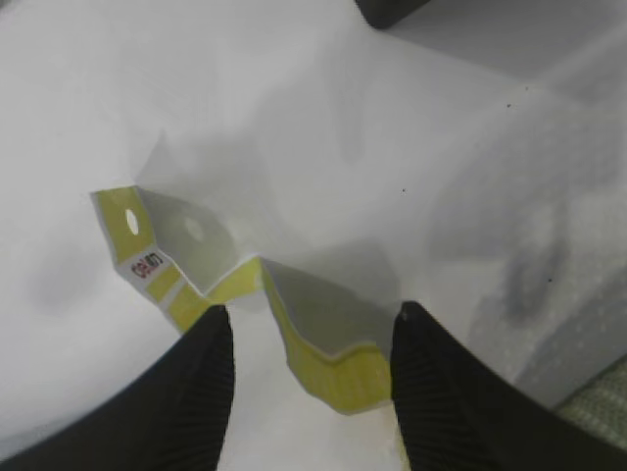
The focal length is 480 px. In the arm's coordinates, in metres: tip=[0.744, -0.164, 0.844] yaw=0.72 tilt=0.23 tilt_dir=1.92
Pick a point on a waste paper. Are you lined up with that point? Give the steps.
Waste paper: pixel (245, 294)
Going straight down, the gripper lands at: (296, 262)
Error right in the image ~ -0.017 m
Error up in the image ~ -0.010 m
Image right, in the arm's axes = (cos(yaw), sin(yaw)) = (cos(0.72), sin(0.72)) = (0.752, 0.659)
Image up, in the arm's axes = (-sin(yaw), cos(yaw)) = (-0.659, 0.752)
Move = error right * image right + error up * image up = -0.017 * (0.752, 0.659) + (-0.010) * (-0.659, 0.752) = (-0.006, -0.019) m
Target = tip + move = (0.744, -0.164) + (-0.006, -0.019) = (0.738, -0.183) m
Distance to move = sqrt((-0.006)**2 + (-0.019)**2) = 0.01992 m
Lined up (within 0.02 m)? 0.01992 < 0.02, so yes
